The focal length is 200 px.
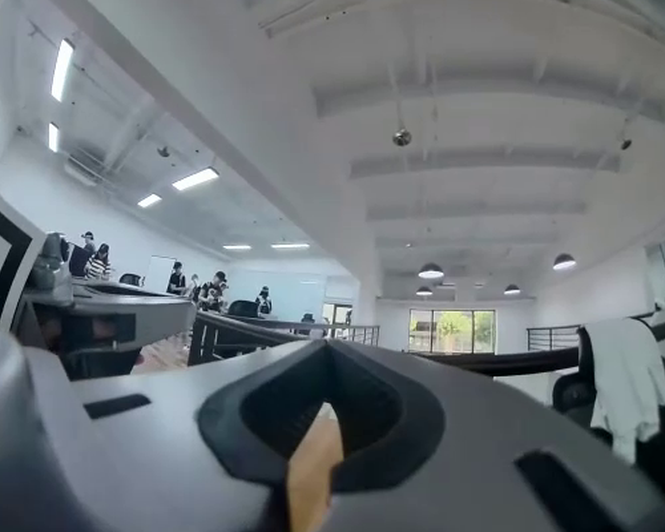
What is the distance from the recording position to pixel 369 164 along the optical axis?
320.4 centimetres

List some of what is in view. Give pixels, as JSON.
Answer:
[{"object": "office", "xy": [182, 234]}]

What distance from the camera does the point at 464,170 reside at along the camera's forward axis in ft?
9.14

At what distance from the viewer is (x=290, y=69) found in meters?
1.55

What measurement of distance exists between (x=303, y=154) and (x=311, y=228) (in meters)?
0.88

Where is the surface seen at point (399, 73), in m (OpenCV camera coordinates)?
(0.775, -2.111, 1.588)

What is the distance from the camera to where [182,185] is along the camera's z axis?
2806 millimetres

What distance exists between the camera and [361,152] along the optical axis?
2.92 metres

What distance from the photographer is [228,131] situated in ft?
3.75

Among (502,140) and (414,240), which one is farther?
(414,240)

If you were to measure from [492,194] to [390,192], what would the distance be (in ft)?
6.71

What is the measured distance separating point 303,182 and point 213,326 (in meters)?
1.74

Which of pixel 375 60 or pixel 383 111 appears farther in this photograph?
pixel 383 111

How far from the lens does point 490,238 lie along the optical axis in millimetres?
4248

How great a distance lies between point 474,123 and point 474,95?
0.46m

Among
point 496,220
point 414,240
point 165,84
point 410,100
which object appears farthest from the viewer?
point 414,240

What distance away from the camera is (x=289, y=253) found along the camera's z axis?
19.404 feet

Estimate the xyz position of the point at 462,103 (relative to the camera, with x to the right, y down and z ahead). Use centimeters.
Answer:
(162.2, -194.3, 173.6)
